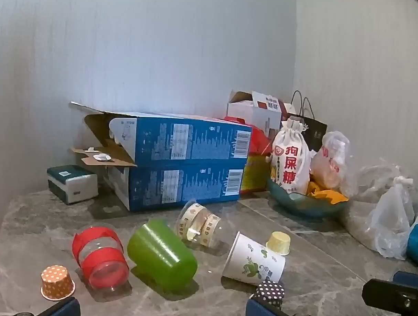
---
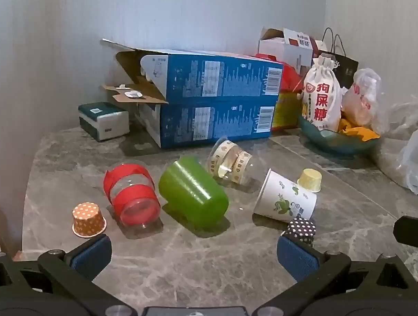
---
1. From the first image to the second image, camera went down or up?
down
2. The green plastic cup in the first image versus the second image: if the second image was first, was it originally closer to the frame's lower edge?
no
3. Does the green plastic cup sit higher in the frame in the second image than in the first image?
yes
